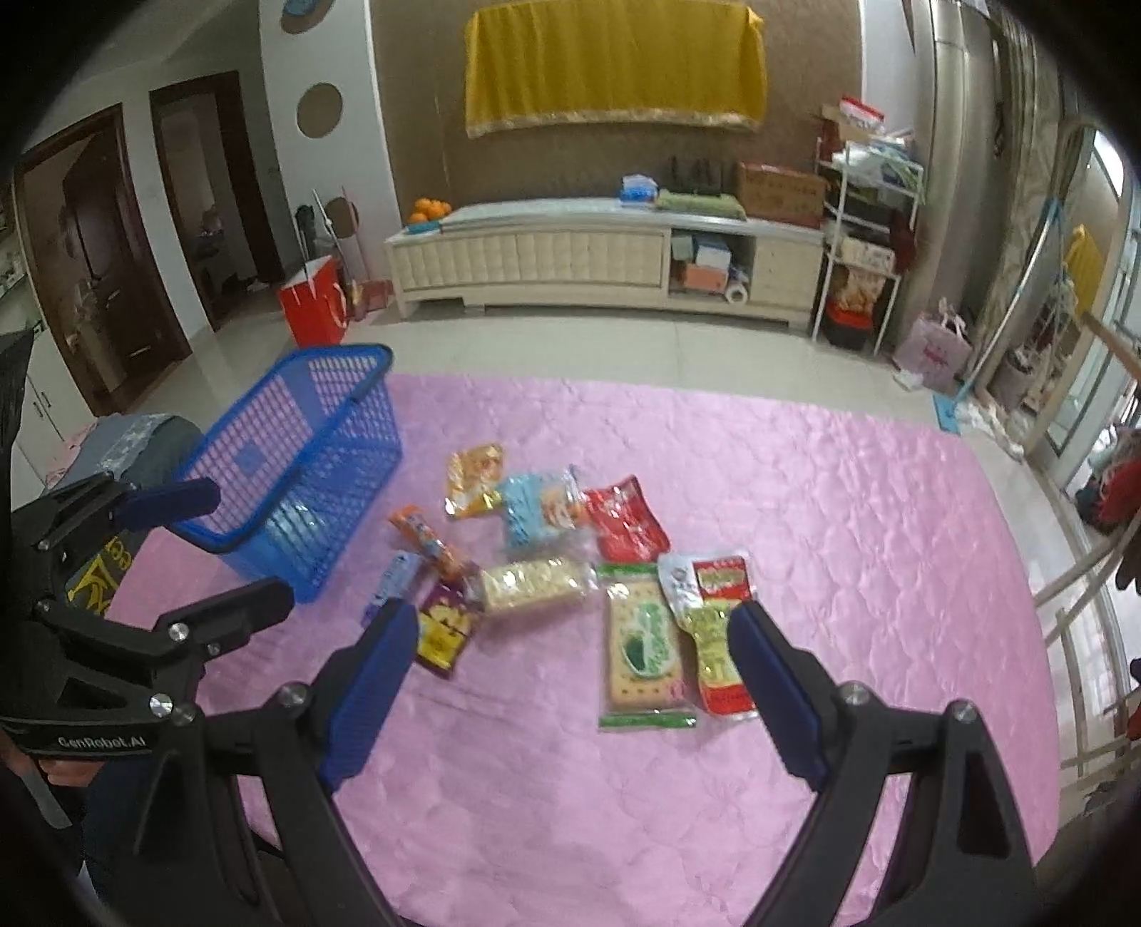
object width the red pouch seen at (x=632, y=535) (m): 0.05
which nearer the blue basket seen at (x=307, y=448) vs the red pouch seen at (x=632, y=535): blue basket
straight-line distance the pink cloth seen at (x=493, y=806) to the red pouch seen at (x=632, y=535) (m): 0.25
